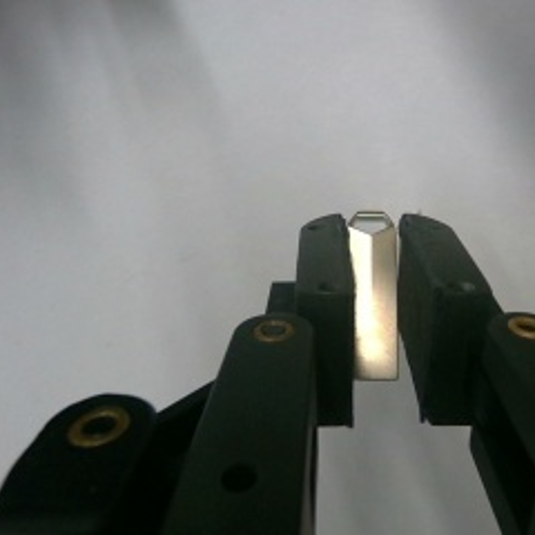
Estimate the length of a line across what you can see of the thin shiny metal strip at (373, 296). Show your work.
Real size ≈ 3.4 cm
Edges: (373, 212), (373, 380)
Size in the image = 380 - 212 = 168 px
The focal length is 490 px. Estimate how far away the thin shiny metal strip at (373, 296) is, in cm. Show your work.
Distance = focal length · real size / size in the image = 490 · 3.4 / 168 = 9.9 cm
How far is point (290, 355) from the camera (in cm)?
6.9
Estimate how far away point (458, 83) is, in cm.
15.3
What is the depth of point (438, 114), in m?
0.153
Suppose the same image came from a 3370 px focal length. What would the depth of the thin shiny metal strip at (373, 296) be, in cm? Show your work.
Distance = focal length · real size / size in the image = 3370 · 3.4 / 168 = 68.2 cm
